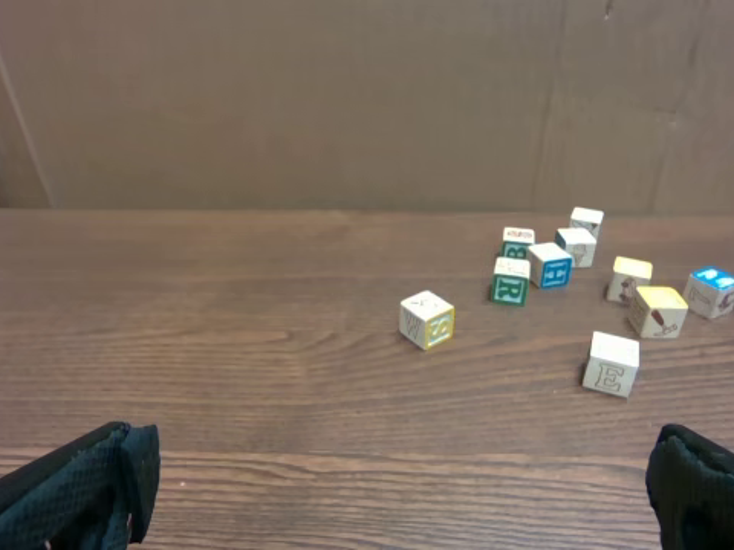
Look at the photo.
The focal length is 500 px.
**Question:** If the picture stays fixed, which way must the frame move to put the cream cube at 632,269 in the centre, right or left?
**Answer:** Right.

**Question:** Suppose a pointer is wrongly resting on the cream cube at 632,269 instead of the white printed cube at 424,310. To fix it, should it slide left or right in the picture?
**Answer:** Left.

**Question:** Rotate the picture 90 degrees clockwise: which edge, top or bottom, is the butterfly cube at 713,287 now closer to?
**Answer:** Bottom.

**Question:** In a horizontally flipped copy of this photo, which side of the white printed cube at 424,310 would the butterfly cube at 713,287 be on: left or right?
**Answer:** Left.

